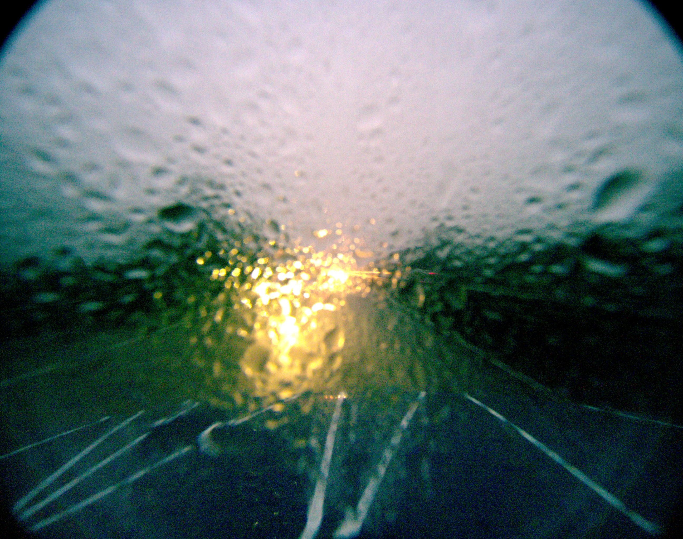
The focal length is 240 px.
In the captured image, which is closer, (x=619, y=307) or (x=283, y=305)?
(x=619, y=307)

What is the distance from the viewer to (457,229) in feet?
152

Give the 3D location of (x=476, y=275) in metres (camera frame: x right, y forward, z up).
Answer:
(20.80, 37.23, -0.55)

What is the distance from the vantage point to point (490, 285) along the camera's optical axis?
5967 millimetres

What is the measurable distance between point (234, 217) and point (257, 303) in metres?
17.7

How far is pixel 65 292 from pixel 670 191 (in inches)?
1328

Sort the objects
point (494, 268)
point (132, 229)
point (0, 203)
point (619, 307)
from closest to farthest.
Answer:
point (619, 307), point (0, 203), point (132, 229), point (494, 268)

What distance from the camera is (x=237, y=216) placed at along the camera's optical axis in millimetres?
26099

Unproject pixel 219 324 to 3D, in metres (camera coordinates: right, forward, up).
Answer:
(-4.11, 7.99, -1.74)

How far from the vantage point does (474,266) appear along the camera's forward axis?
37693 mm

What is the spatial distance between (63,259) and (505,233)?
1688 inches

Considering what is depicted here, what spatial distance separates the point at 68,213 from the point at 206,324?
811cm

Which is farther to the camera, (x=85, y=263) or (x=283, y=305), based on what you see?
(x=85, y=263)

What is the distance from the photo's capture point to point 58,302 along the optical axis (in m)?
11.1

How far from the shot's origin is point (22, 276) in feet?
31.6

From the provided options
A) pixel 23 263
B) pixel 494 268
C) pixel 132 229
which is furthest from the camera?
pixel 494 268

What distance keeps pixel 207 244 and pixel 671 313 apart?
24489mm

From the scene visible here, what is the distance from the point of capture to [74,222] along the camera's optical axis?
35.5 feet

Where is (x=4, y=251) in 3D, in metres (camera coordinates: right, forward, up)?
(-15.40, 10.93, 0.94)

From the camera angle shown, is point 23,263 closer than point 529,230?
Yes

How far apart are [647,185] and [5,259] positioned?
117 feet

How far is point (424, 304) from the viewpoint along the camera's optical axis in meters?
10.3

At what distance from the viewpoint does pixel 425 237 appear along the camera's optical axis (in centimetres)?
4997
